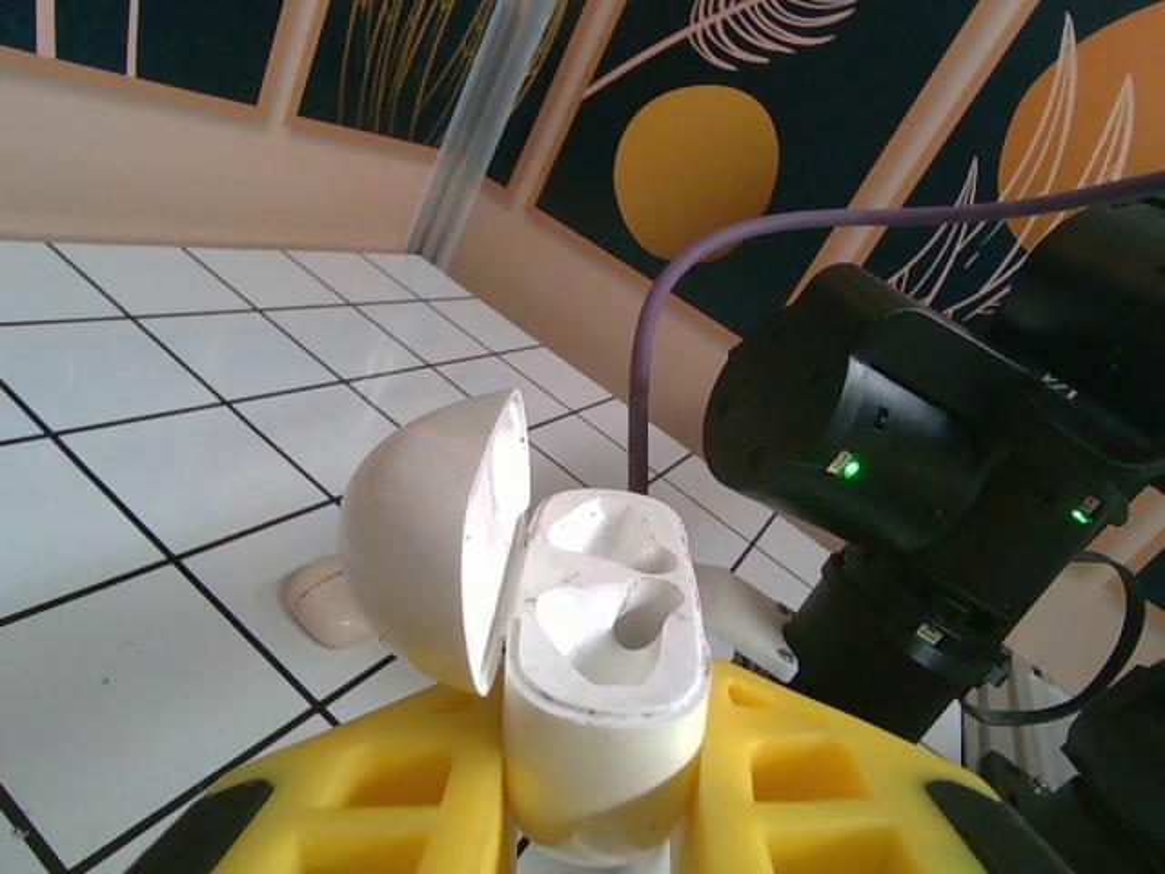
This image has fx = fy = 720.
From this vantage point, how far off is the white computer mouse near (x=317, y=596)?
32.6 cm

